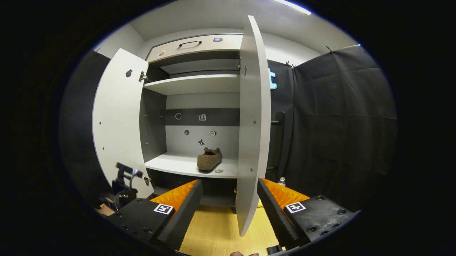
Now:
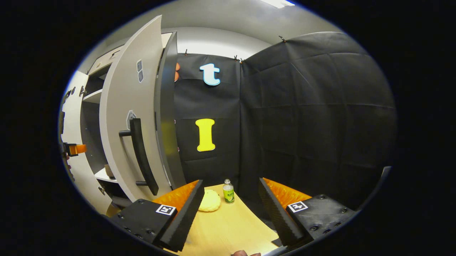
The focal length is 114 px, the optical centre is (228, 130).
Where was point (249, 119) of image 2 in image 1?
[302, 124]
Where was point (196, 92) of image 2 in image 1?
hidden
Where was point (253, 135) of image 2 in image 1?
[304, 140]
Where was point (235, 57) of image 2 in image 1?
[287, 62]
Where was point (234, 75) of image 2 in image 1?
[288, 81]
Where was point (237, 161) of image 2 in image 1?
[283, 164]
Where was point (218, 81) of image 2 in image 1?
[275, 85]
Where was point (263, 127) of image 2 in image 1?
[315, 133]
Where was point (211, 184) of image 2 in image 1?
hidden
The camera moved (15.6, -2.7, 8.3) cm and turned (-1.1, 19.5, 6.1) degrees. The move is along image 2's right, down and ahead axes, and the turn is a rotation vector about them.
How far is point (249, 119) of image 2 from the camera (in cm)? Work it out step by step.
Match in image 1: (302, 124)
Lens distortion: too large to triangulate
Depth by eye ~ 104.3 cm
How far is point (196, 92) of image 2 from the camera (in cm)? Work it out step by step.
Match in image 1: hidden, so can't triangulate
Depth by eye ~ 94.0 cm
